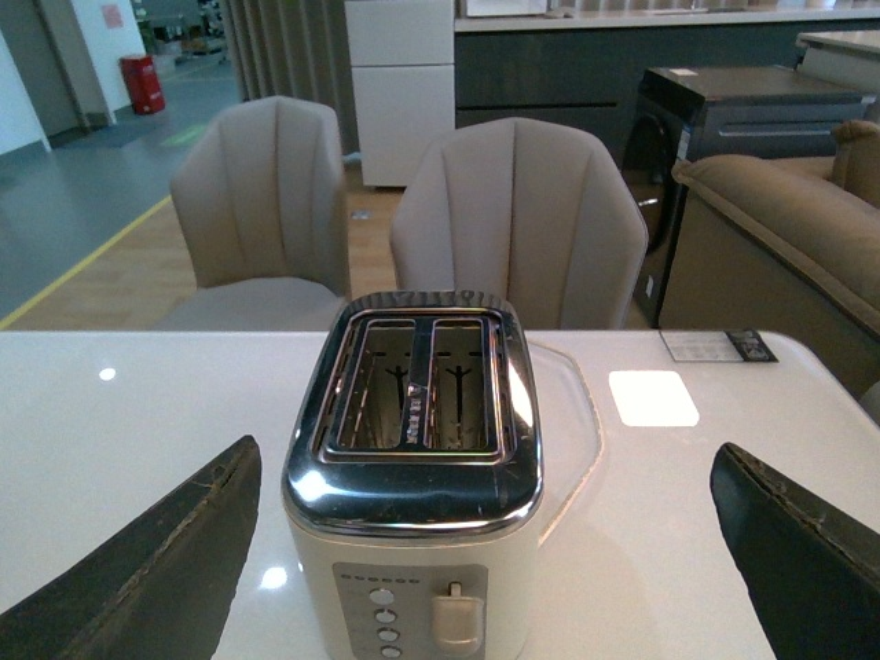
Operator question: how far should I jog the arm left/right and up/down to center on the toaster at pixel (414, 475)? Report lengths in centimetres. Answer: left 2.2 centimetres, down 14.3 centimetres
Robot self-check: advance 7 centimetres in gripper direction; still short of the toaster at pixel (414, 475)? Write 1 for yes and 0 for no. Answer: 1
